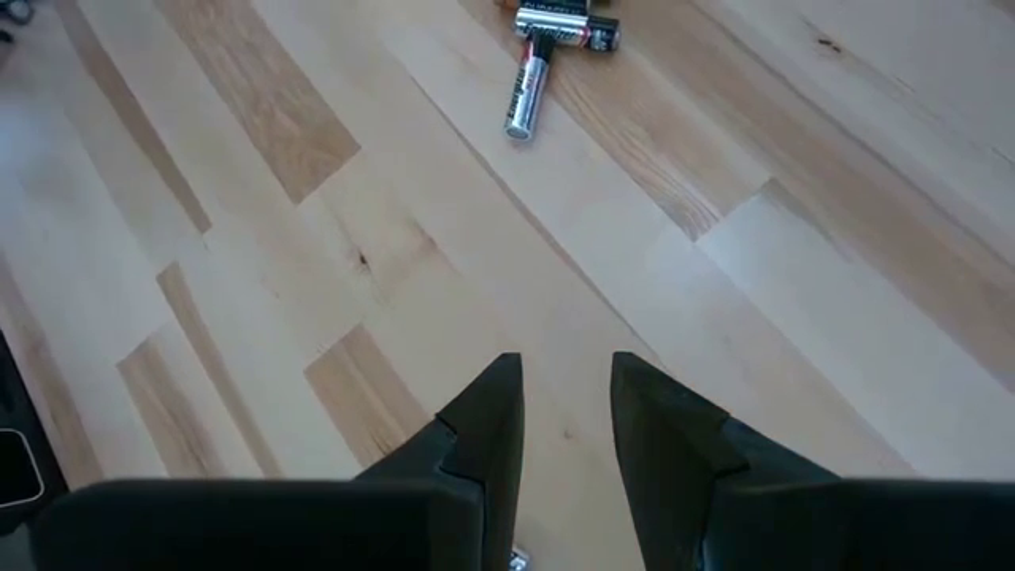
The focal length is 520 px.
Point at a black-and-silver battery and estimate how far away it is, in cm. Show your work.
Location: (533, 70)
Opposite edges: (516, 138), (542, 34)
Size in pixels = √((542 − 516)² + (138 − 34)²) = 107 px
Physical size ≈ 5.2 cm
Distance = focal length × physical size ÷ size in pixels = 520 × 5.2 ÷ 107 = 25.3 cm
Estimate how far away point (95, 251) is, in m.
0.29
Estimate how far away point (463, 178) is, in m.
0.25
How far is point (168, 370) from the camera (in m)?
0.27
